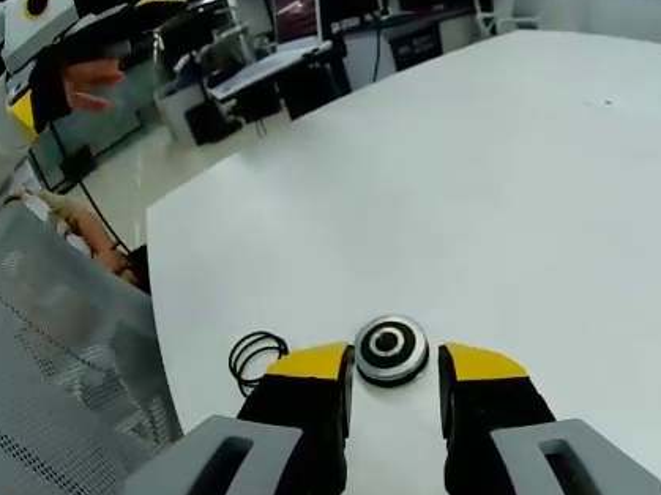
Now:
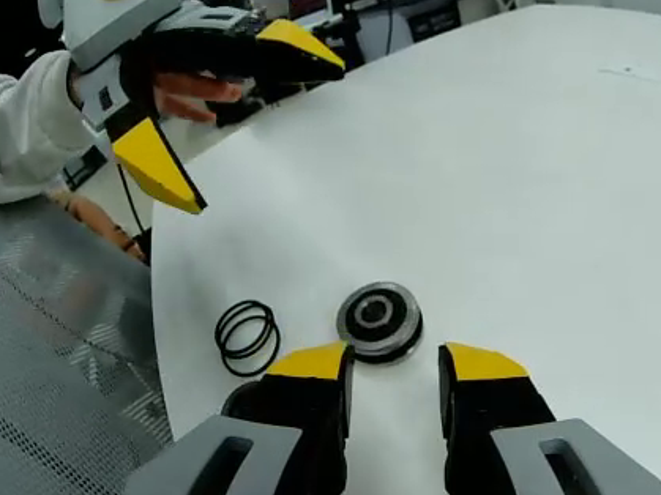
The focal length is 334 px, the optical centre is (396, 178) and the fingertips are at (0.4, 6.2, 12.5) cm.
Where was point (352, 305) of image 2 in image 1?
[366, 335]
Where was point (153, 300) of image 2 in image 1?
[157, 325]
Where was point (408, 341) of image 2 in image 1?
[417, 368]
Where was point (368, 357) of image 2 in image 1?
[379, 381]
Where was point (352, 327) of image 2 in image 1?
[366, 354]
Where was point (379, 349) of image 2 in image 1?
[390, 375]
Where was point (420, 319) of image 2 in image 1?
[427, 347]
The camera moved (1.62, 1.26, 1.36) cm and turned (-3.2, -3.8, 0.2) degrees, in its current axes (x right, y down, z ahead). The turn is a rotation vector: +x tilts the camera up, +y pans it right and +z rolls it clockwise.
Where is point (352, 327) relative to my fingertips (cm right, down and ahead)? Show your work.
In image 1: (366, 354)
Lens distortion: significant, but it mostly cancels in the depth
With the camera's turn undone = (366, 354) rotated by (3.2, 3.8, -0.2) degrees = (389, 330)
Disparity in x = 389 - 352 = 37 px
Pixels from centre = 389 - 396 = -7 px
Depth = (focal length * move right - pixels from centre * move ahead) / disparity = (334 * 1.62 - (-7) * 1.36) / 37 = (541.08 - (-9.52)) / 37 = 550.6 / 37 = 14.9 cm
Right of the camera: about -2.1 cm
Down from the camera: about 7.2 cm
From the fingertips = (right, down, depth) - fingertips = (-2.1, 7.2, 14.9) - (0.4, 6.2, 12.5) = (-2.5, 1.0, 2.4) cm
Between the fingers? no
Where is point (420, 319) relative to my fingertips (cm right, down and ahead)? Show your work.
In image 1: (427, 347)
Lens distortion: significant, but it mostly cancels in the depth
With the camera's turn undone = (427, 347) rotated by (3.2, 3.8, -0.2) degrees = (449, 325)
Disparity in x = 449 - 420 = 29 px
Pixels from centre = 449 - 396 = 53 px
Depth = (focal length * move right - pixels from centre * move ahead) / disparity = (334 * 1.62 - 53 * 1.36) / 29 = (541.08 - 72.08) / 29 = 469 / 29 = 16.2 cm
Right of the camera: about 1.2 cm
Down from the camera: about 7.3 cm
From the fingertips = (right, down, depth) - fingertips = (1.2, 7.3, 16.2) - (0.4, 6.2, 12.5) = (0.8, 1.1, 3.7) cm
Between the fingers? no
